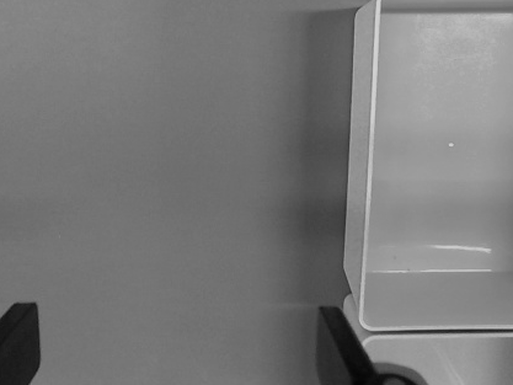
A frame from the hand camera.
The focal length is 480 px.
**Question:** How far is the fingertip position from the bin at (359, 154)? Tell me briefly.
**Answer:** approx 34.1 centimetres

